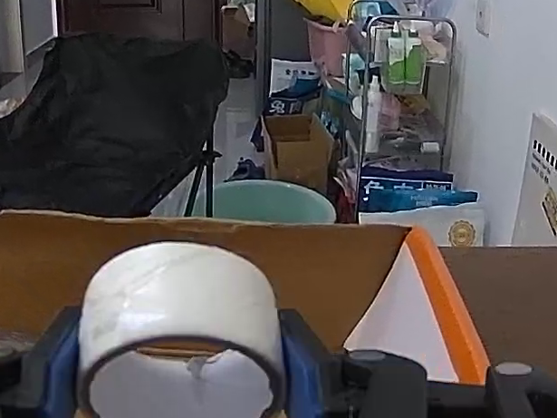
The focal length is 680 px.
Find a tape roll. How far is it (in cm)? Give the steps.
Pixel: (161, 294)
Edges: (79, 345), (281, 345)
Apparent size = 281 - 79 = 202 px
Real size ≈ 3.7 cm
Depth = focal length × real size / apparent size = 680 × 3.7 / 202 = 12.5 cm
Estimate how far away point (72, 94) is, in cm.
164.7
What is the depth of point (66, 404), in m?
0.106
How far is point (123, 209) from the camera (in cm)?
133.3
